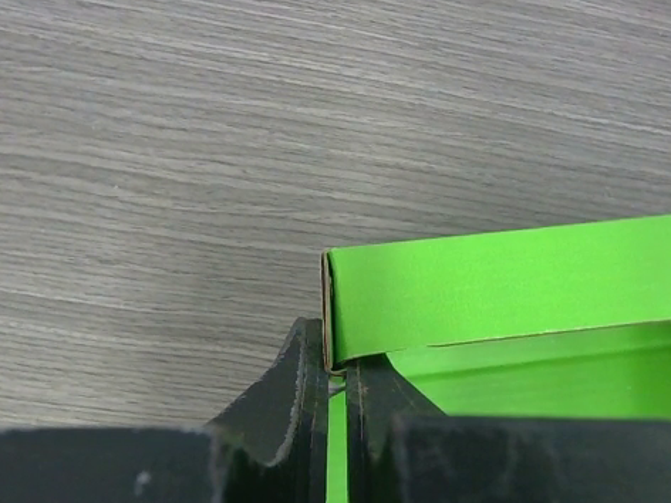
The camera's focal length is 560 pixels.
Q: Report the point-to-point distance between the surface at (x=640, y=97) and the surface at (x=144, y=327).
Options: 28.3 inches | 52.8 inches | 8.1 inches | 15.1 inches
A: 8.1 inches
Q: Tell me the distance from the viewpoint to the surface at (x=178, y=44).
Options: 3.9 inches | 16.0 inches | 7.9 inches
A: 7.9 inches
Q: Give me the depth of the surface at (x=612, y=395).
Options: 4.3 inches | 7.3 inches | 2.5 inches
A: 7.3 inches
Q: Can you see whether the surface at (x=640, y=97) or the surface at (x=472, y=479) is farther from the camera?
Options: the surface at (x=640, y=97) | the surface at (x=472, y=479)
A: the surface at (x=640, y=97)
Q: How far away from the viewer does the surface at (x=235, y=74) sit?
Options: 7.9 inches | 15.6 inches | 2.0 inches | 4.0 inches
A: 7.9 inches
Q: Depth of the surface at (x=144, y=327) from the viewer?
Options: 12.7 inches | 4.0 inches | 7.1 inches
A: 7.1 inches
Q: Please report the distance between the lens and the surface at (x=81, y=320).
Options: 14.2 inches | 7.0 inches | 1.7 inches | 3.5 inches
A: 7.0 inches
